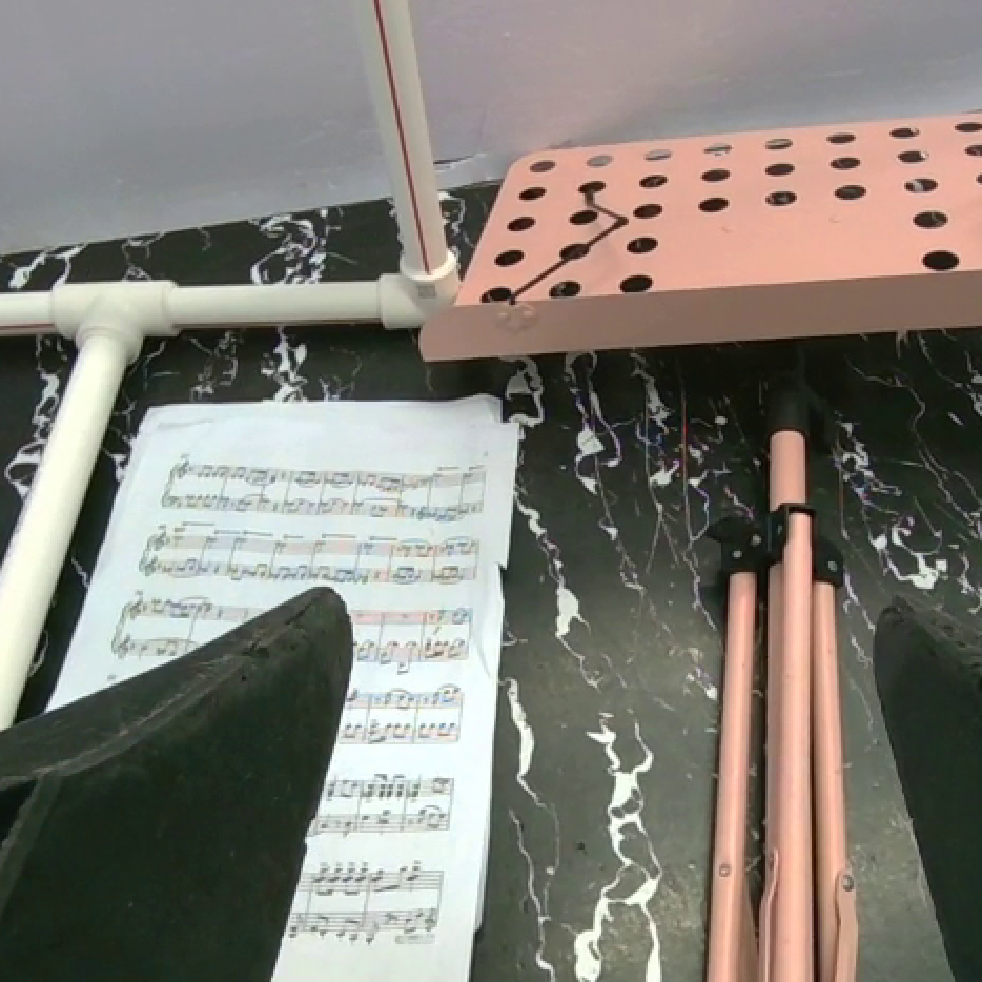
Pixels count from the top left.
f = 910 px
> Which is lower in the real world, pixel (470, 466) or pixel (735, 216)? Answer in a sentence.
It's pixel (470, 466).
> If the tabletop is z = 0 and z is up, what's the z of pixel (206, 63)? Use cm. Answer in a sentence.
Its height is 9.7 cm.
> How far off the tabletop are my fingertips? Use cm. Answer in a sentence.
The drop is 28.2 cm.
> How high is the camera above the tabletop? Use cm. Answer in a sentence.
The camera is at 41.4 cm.
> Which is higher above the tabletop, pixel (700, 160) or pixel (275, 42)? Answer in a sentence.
Pixel (275, 42) is higher.
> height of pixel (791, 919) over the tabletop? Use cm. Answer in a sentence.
It's 4.2 cm up.
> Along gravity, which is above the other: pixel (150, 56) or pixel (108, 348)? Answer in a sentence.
It's pixel (150, 56).
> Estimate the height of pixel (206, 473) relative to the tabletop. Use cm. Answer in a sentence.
Its height is 0.0 cm.
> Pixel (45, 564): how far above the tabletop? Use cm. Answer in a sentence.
Its height is 2.1 cm.
